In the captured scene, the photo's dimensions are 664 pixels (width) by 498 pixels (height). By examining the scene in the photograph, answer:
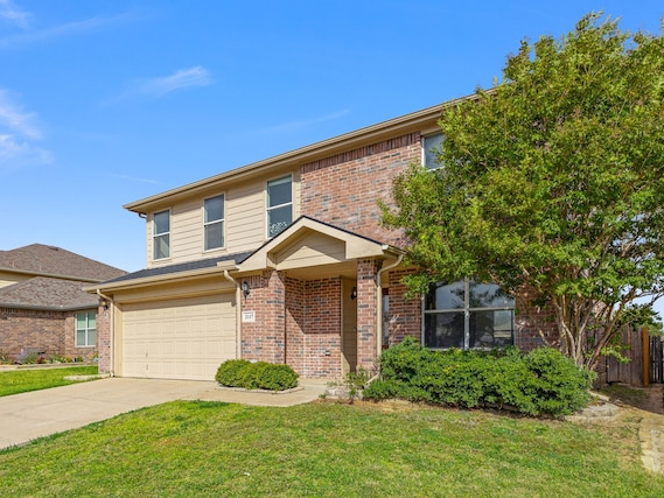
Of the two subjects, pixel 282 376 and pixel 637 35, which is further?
pixel 282 376

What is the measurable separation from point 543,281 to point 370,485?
15.8ft

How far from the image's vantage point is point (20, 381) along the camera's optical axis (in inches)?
591

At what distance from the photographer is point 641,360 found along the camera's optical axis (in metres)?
11.7

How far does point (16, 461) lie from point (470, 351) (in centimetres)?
709

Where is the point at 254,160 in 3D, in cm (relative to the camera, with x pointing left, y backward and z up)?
(208, -1327, 240)

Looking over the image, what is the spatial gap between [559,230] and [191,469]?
596 cm

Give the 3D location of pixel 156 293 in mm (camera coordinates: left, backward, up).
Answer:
(5059, -14250, -1282)

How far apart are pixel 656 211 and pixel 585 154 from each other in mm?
1386

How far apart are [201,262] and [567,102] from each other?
1042 centimetres

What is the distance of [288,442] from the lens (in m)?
6.17

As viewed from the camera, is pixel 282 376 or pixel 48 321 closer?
pixel 282 376

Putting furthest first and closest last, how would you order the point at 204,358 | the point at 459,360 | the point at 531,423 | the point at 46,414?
the point at 204,358 → the point at 46,414 → the point at 459,360 → the point at 531,423

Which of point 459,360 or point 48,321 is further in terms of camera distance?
point 48,321

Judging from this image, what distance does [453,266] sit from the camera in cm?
799

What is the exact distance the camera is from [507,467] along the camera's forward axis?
17.0ft

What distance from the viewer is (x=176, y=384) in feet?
40.9

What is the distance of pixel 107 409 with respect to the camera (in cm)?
970

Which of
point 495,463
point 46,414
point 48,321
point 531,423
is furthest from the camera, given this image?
point 48,321

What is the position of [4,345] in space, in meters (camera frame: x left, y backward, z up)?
(15.08, -22.84, -4.46)

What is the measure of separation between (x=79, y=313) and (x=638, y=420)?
23.9 meters

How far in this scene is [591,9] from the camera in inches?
312

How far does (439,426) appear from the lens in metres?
6.75
